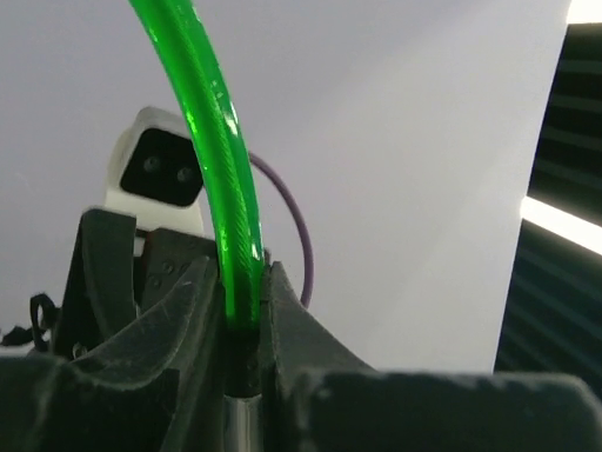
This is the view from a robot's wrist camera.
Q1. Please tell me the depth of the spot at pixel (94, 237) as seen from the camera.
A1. approximately 212 millimeters

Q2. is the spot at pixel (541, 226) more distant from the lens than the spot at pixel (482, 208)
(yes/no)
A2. yes

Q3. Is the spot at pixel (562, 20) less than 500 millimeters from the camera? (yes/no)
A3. no

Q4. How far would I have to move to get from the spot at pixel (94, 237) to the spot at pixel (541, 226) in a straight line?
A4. approximately 2921 millimeters

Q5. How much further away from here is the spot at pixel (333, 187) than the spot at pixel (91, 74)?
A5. approximately 177 millimeters

